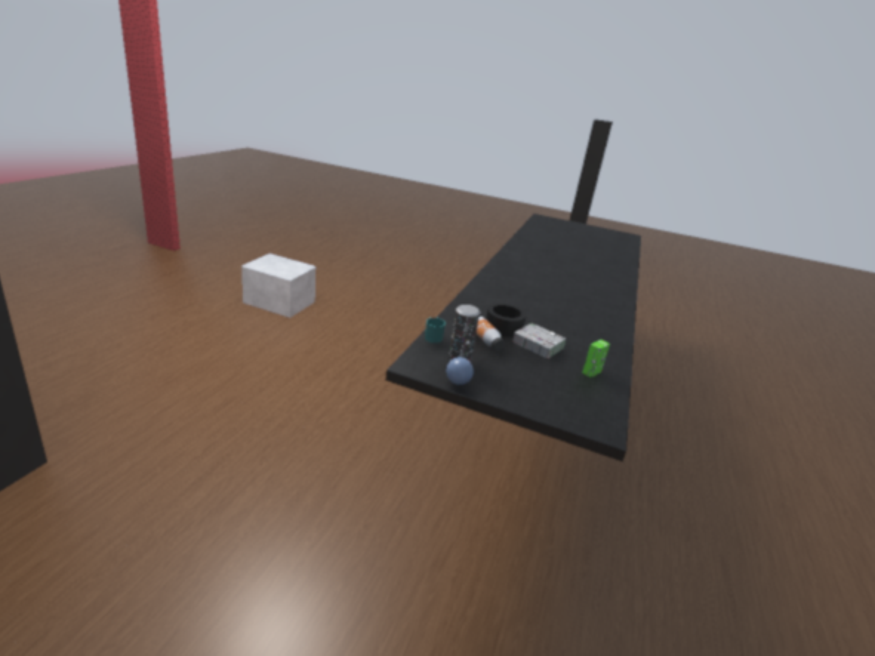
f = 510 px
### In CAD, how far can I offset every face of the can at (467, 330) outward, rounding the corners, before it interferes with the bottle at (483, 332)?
70mm

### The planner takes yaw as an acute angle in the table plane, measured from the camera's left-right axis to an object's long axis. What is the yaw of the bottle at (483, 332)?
66°

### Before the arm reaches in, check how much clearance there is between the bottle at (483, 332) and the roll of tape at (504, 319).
12mm

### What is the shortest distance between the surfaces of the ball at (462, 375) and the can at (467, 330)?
35mm

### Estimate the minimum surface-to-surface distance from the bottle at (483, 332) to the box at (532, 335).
45mm

